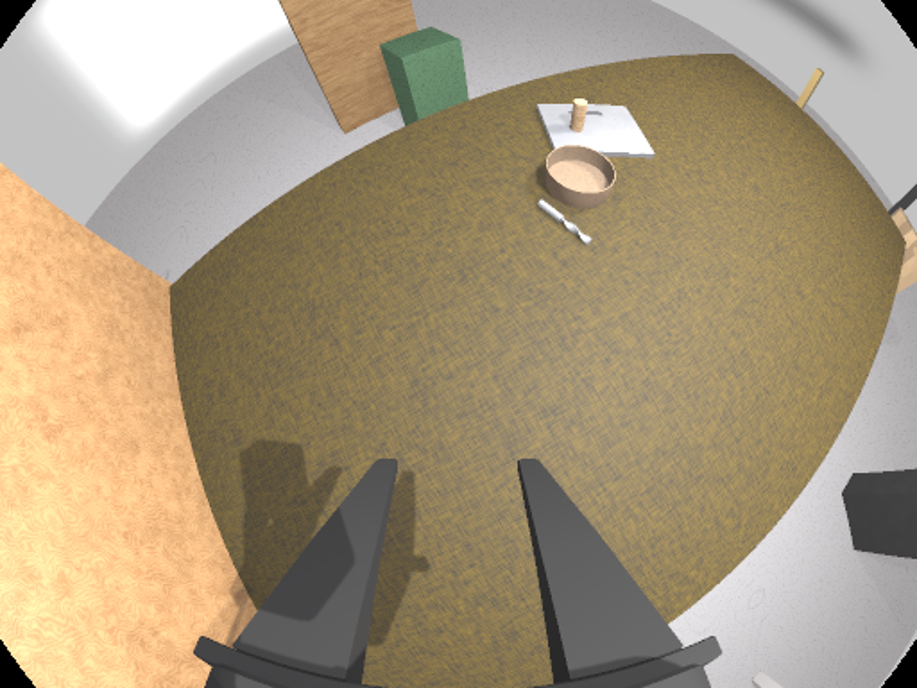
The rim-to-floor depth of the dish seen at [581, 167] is 2.4 cm.
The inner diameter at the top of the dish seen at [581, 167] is 7.9 cm.
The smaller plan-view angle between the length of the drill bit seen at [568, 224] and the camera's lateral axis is 49 deg.
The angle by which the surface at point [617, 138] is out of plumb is 90 deg.
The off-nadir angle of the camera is 18 deg.
